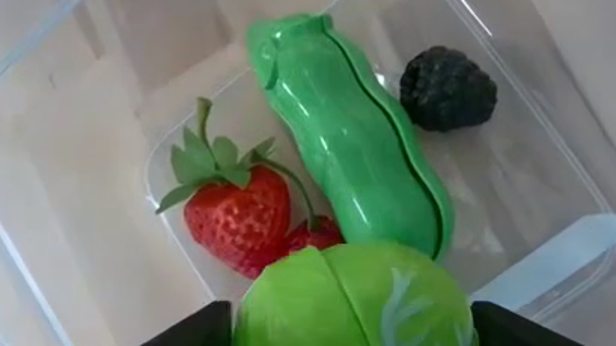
**At a 40 mm opening, is the dark berry narrow enough for the gripper fingers? True or false?**
True.

**For a robot that picked up the strawberry at (234, 214), which way would it carry it to reach the dark berry, left or right in the frame?**
right

**The long green pod is the destination. Which way should the strawberry at (234, 214) be pushed: left or right?**
right

**Compared with the long green pod, is the dark berry down or up in the picture?**
up

**To bring the long green pod over to the strawberry at (234, 214), does the robot need to move it down or up in the image?**
down

